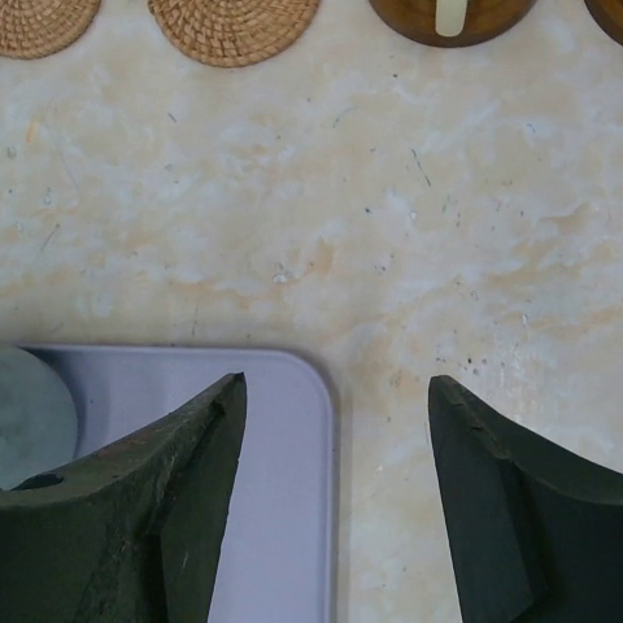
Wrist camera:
The woven coaster seen at (17, 29) would linger in the frame longest under a pan in which direction, right or left? left
Which border of the frame, right or left, lies nearest the woven coaster seen at (17, 29)? left
